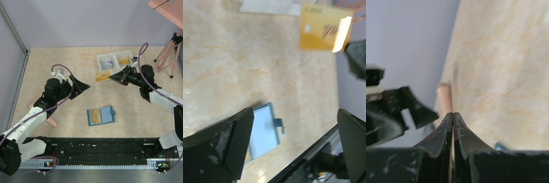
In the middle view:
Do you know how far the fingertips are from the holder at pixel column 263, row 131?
about 21.4 cm
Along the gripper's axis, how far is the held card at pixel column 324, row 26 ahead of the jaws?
about 11.0 cm
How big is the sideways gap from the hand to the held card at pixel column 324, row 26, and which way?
3.7 cm right
